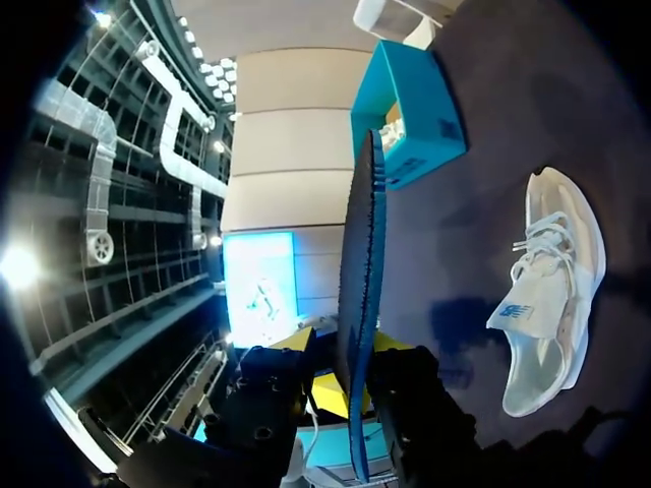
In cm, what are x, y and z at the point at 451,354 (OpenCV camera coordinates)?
(26.4, 24.8, 41.7)

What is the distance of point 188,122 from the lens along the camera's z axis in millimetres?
3985

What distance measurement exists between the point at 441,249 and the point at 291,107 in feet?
8.000

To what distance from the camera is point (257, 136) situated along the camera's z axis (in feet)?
6.605

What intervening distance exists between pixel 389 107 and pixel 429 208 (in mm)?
406

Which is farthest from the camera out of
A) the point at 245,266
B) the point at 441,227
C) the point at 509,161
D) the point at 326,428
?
the point at 326,428

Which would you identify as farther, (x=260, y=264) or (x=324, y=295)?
(x=324, y=295)

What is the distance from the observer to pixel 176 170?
3672 millimetres

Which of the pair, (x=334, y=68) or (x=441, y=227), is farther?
(x=334, y=68)

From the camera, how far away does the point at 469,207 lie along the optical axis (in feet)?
1.172

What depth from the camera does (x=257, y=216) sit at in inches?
73.85

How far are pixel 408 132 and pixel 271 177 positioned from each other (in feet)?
6.558

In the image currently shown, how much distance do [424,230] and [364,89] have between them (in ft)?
1.490

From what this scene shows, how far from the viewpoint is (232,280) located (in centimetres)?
169.1

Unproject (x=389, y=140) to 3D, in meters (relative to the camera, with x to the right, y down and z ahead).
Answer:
(0.119, -0.265, 0.462)

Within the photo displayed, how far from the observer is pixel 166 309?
13.449 feet

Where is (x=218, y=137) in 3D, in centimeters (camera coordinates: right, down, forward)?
(-362.5, -334.3, 497.9)

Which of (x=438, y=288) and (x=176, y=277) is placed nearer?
(x=438, y=288)

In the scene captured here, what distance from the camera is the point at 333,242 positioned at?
195.6 centimetres

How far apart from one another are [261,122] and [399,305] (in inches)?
93.05

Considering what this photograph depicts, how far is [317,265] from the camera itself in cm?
193.8

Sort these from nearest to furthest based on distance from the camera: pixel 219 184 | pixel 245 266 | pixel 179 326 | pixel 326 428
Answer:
pixel 245 266, pixel 326 428, pixel 179 326, pixel 219 184

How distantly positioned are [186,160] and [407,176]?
586.2cm
